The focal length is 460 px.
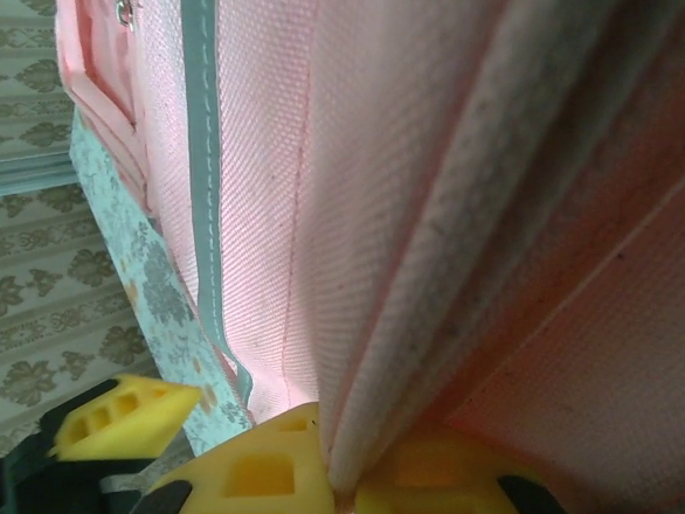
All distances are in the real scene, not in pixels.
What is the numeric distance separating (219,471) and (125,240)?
24.20 inches

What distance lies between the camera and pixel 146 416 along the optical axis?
20.8 cm

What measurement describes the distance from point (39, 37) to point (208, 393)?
1.517 ft

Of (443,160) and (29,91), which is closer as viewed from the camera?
(443,160)

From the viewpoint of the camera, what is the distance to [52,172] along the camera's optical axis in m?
0.747

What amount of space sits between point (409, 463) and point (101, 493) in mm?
226

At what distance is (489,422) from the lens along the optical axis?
0.229ft

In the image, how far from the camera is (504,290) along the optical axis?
53 mm

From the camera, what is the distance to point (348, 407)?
0.209 ft

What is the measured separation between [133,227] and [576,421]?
0.587 meters

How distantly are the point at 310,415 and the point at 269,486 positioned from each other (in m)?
0.017

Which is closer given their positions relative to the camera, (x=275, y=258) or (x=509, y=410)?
(x=509, y=410)

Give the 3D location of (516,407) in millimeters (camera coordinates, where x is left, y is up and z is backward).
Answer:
(-25, -22, -66)

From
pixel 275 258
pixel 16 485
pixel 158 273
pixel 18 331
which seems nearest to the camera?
pixel 275 258

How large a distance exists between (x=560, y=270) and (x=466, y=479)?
3.1cm

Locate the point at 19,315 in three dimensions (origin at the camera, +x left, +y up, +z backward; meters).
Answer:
(0.489, -0.089, -0.679)

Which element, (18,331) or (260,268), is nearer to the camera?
(260,268)

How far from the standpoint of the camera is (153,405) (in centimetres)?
20.6

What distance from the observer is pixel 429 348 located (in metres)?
0.056

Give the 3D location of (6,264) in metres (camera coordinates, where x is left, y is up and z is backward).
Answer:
(0.519, -0.012, -0.692)

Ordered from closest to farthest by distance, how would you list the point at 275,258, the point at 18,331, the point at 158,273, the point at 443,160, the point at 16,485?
the point at 443,160 < the point at 275,258 < the point at 16,485 < the point at 158,273 < the point at 18,331

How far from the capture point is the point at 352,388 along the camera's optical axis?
0.063m

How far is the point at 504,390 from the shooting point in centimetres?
6.6
